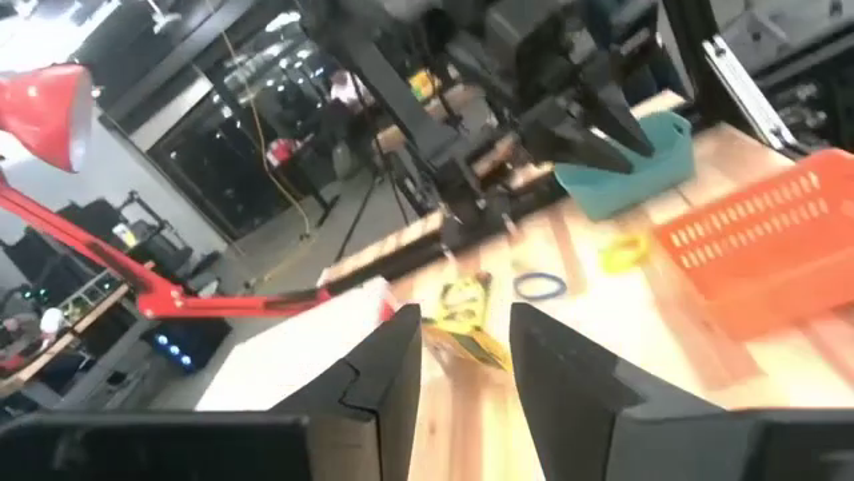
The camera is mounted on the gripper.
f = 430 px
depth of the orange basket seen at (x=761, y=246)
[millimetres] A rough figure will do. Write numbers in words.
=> three hundred seventy-six millimetres
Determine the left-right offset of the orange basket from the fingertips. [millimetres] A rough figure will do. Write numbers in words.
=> right two hundred eighty-one millimetres
